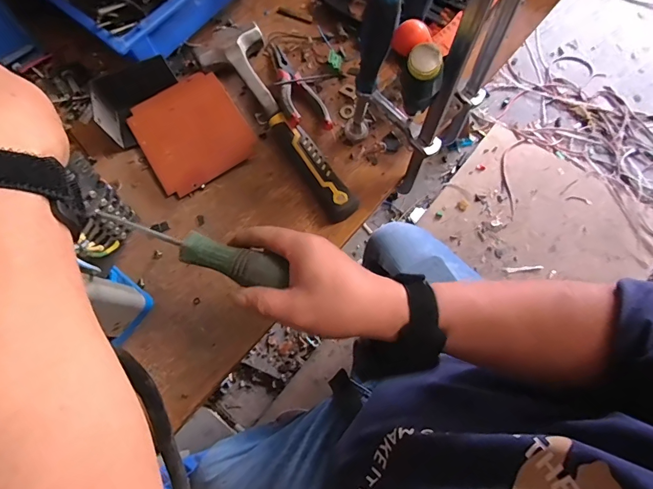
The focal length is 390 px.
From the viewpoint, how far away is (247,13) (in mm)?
555

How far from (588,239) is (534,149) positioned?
33.6cm

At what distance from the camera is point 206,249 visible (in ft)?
1.022

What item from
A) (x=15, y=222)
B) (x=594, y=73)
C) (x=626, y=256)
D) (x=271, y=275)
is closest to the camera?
(x=15, y=222)

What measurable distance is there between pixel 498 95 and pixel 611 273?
2.155 feet

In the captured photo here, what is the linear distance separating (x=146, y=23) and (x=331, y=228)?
316 mm

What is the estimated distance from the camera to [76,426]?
0.134 m

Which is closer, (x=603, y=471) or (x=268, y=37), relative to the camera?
(x=603, y=471)

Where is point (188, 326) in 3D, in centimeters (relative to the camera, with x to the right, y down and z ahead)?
(-14.8, 8.8, 41.7)

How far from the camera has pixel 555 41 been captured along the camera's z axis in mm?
1334

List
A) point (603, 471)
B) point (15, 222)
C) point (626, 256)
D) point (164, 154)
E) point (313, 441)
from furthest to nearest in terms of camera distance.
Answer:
1. point (626, 256)
2. point (313, 441)
3. point (164, 154)
4. point (603, 471)
5. point (15, 222)

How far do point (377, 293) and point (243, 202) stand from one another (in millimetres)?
243

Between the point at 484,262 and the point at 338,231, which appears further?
the point at 484,262

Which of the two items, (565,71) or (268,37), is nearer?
(268,37)

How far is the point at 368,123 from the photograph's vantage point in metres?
0.487

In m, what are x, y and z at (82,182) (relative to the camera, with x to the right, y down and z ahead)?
(-0.202, -0.051, 0.322)

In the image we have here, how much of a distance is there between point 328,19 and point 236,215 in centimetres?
30.7

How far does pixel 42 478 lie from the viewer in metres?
0.118

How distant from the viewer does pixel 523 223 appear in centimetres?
109.6

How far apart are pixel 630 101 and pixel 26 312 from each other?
62.49 inches

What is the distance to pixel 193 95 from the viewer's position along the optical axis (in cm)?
48.7

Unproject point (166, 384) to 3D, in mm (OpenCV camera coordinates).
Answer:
(-166, 145, 403)

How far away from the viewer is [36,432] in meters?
0.125
